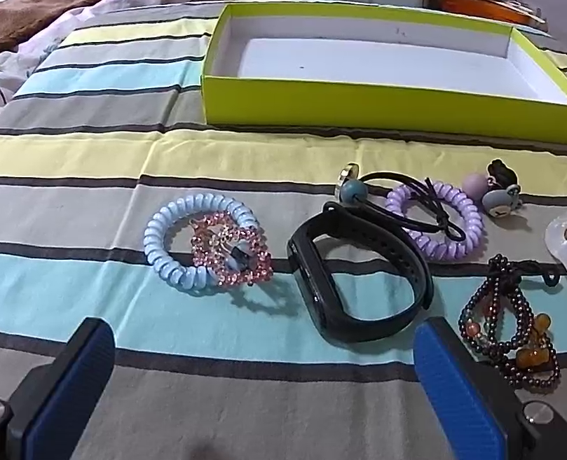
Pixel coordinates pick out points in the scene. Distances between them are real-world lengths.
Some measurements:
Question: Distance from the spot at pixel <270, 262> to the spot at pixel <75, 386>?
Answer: 116 millimeters

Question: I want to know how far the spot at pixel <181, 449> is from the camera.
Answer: 133 millimeters

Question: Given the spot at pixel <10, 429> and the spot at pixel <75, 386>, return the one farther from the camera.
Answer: The spot at pixel <75, 386>

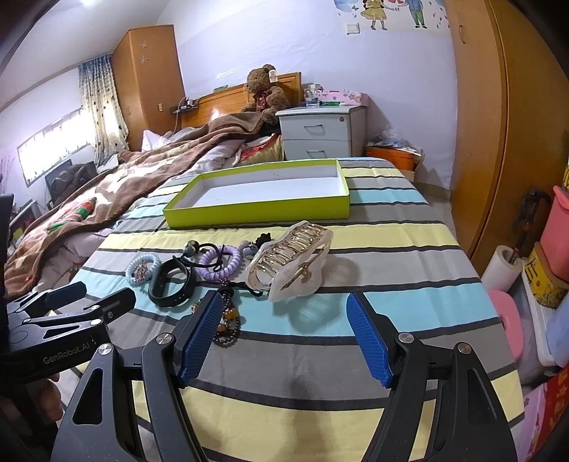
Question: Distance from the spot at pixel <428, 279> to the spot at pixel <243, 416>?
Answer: 196 millimeters

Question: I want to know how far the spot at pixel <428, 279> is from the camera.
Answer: 175 millimeters

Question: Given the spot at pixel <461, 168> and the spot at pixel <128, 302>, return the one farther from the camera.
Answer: The spot at pixel <461, 168>

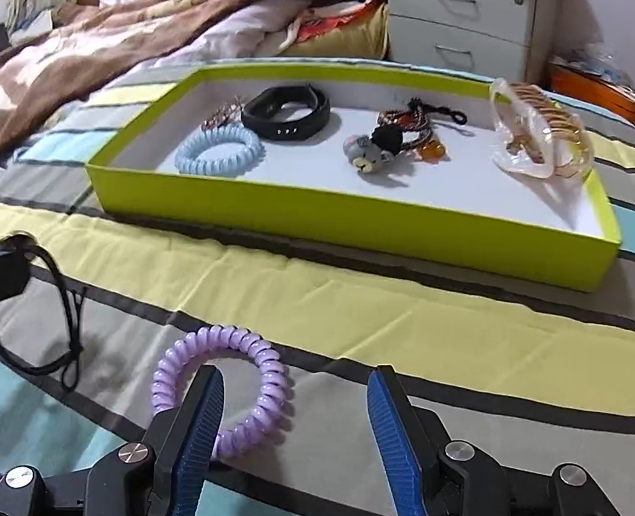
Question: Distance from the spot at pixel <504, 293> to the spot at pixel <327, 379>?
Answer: 86 millimeters

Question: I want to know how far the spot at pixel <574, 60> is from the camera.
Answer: 917 millimeters

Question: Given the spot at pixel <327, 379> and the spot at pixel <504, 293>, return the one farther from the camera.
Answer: The spot at pixel <504, 293>

